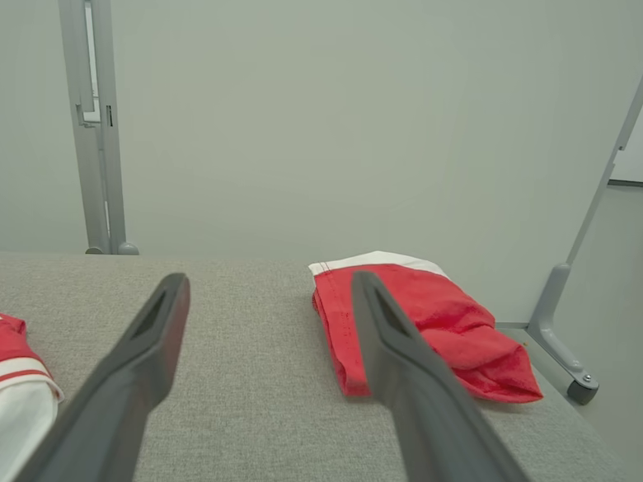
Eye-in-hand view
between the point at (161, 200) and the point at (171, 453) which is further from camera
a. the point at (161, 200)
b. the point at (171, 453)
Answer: a
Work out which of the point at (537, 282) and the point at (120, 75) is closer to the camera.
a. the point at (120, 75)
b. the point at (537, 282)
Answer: a
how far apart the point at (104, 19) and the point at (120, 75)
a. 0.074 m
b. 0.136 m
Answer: a
